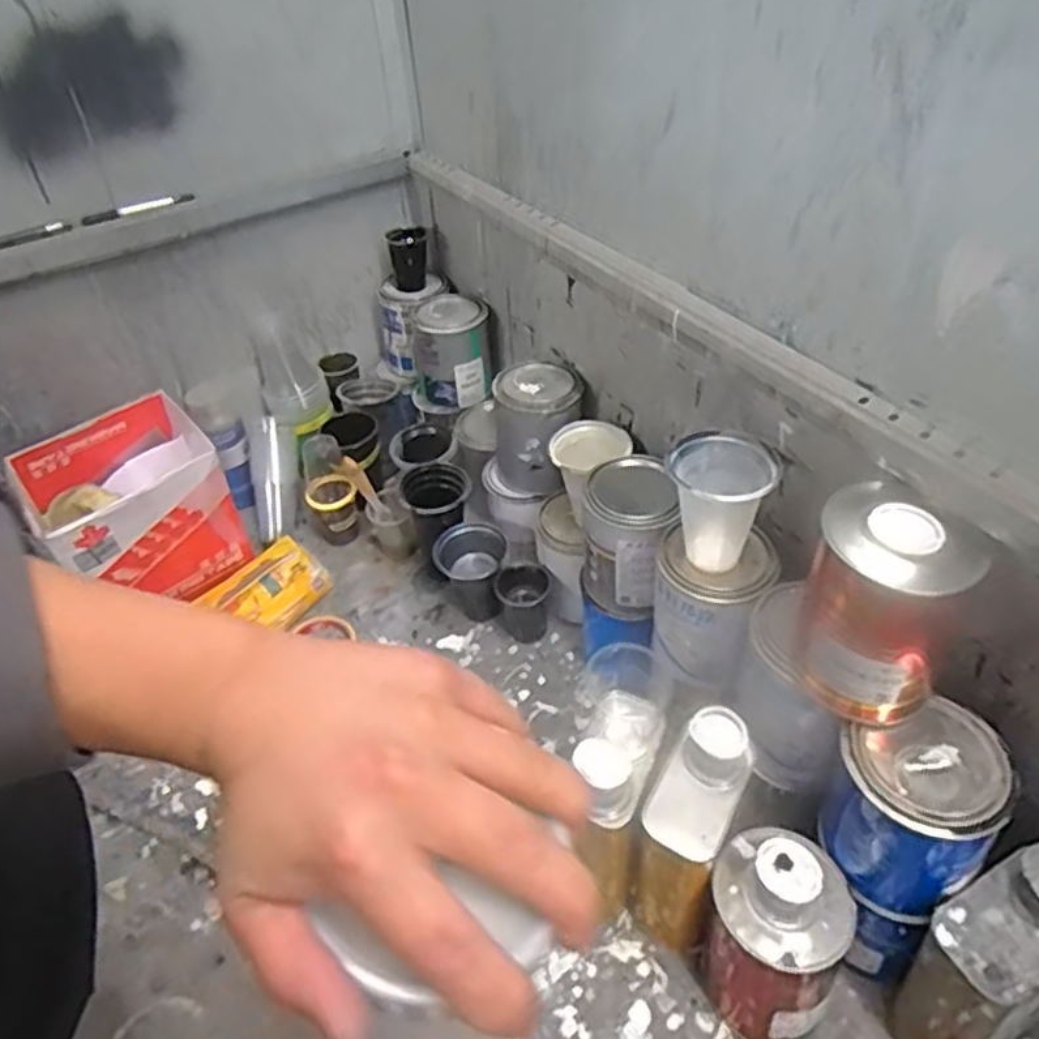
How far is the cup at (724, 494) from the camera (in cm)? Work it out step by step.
Endpoints: (719, 432), (719, 574)
Actual span ~ 12.4 cm
Span in the image = 574 - 432 = 142 px
Focal length ~ 800 px
Distance = focal length * actual span / span in the image = 800 * 12.4 / 142 = 69.9 cm
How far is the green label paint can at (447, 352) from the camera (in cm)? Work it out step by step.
Endpoints: (449, 292), (454, 412)
Actual span ~ 17.4 cm
Span in the image = sqrt((454 - 449)**2 + (412 - 292)**2) = 120 px
Distance = focal length * actual span / span in the image = 800 * 17.4 / 120 = 116.0 cm
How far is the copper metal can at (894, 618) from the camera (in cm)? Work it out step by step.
Endpoints: (923, 501), (823, 706)
Actual span ~ 16.0 cm
Span in the image = sqrt((923 - 823)**2 + (706 - 501)**2) = 228 px
Distance = focal length * actual span / span in the image = 800 * 16.0 / 228 = 56.1 cm
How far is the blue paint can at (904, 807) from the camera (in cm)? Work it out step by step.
Endpoints: (926, 701), (926, 919)
Actual span ~ 16.0 cm
Span in the image = 919 - 701 = 218 px
Distance = focal length * actual span / span in the image = 800 * 16.0 / 218 = 58.7 cm
